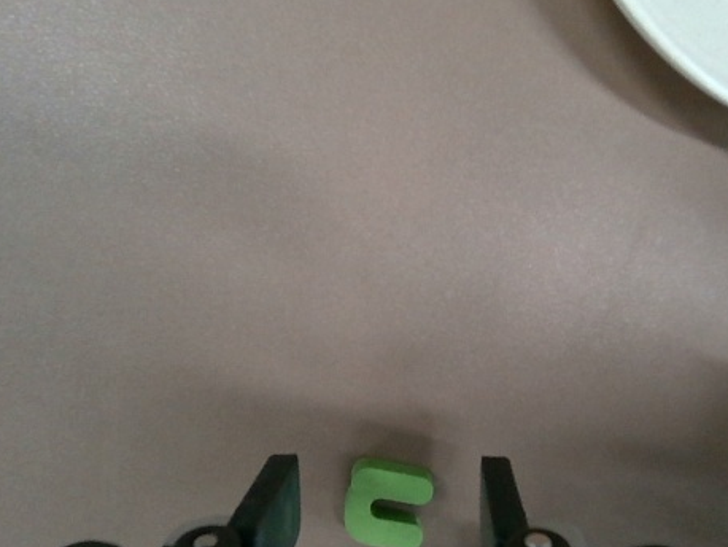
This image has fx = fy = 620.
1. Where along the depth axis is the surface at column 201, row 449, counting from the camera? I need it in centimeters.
roughly 18.4 cm
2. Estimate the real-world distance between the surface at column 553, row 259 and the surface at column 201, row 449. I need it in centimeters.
roughly 11.8 cm
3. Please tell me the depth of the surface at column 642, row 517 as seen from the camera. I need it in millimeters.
roughly 187 mm
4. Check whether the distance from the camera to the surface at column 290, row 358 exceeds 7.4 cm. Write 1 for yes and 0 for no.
1
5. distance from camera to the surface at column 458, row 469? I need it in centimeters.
roughly 18.5 cm
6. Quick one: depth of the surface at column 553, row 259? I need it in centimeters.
roughly 18.1 cm
